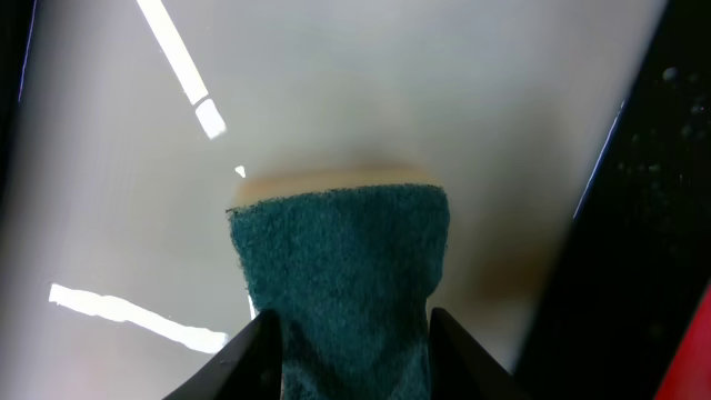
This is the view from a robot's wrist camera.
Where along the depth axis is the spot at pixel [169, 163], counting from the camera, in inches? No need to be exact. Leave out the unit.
4
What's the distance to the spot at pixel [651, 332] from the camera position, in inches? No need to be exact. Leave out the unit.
4
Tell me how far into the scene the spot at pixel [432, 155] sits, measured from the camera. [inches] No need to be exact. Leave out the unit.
4
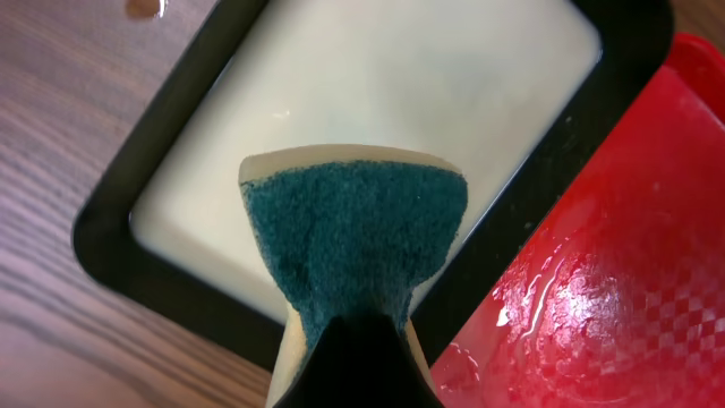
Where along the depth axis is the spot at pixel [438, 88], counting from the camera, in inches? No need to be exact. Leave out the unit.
8
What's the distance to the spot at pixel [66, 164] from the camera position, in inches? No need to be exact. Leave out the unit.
7
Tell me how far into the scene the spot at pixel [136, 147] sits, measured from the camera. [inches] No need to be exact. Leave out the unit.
6
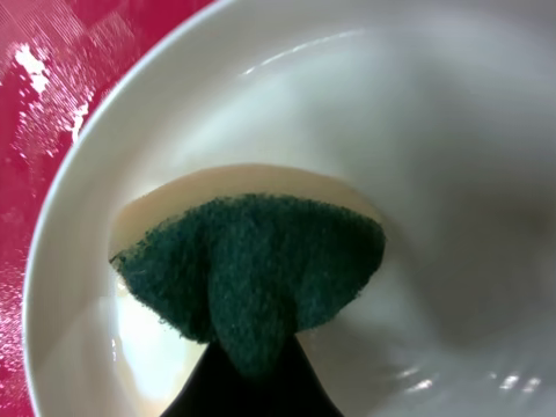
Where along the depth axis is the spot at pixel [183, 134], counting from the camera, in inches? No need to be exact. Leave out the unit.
4
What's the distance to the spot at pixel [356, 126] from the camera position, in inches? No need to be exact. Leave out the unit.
4
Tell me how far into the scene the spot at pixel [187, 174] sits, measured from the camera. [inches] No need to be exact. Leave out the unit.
4
